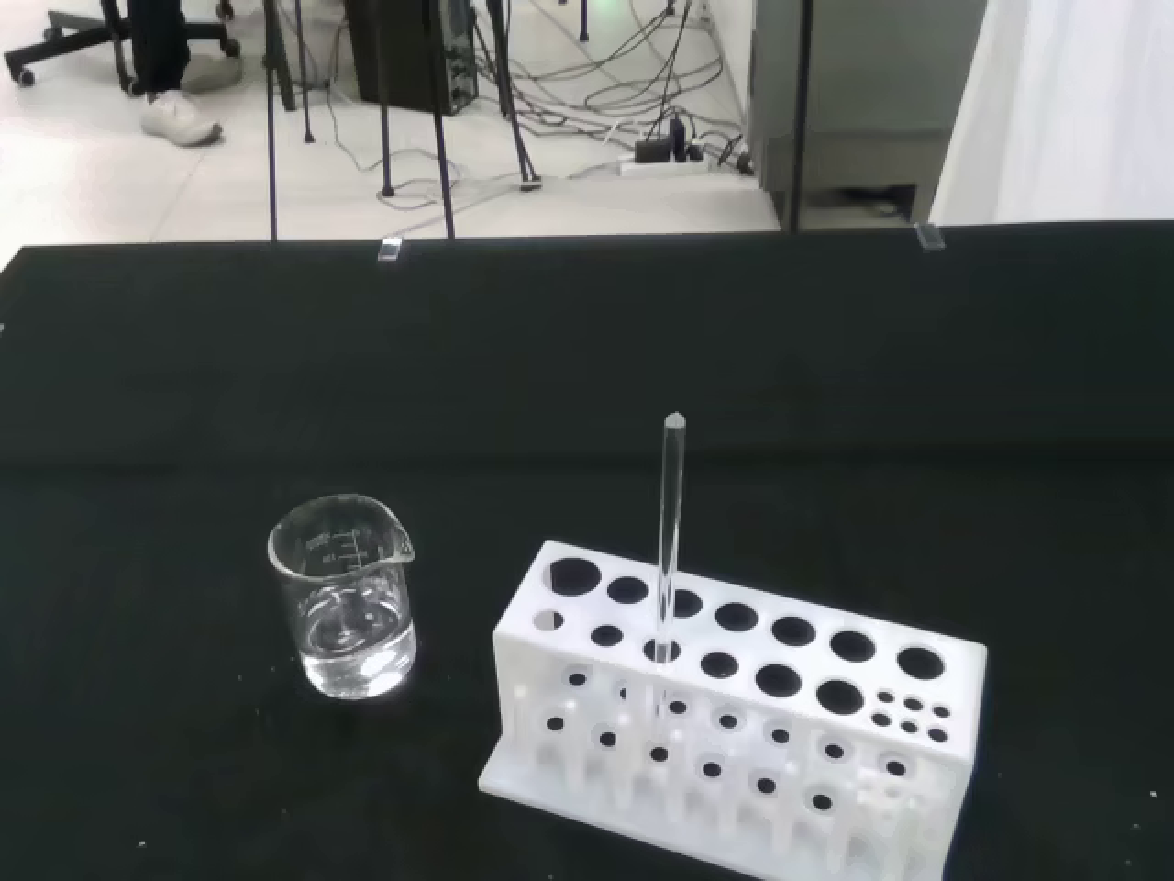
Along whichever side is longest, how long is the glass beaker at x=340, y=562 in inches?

4.5

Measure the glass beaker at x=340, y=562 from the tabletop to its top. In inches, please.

3.9

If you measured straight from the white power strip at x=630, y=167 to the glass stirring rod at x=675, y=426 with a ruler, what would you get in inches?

102.7

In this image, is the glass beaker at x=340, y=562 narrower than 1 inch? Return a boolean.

false

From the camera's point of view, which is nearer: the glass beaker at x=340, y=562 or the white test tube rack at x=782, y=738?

white test tube rack

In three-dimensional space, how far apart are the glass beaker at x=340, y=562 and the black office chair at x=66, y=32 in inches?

142.9

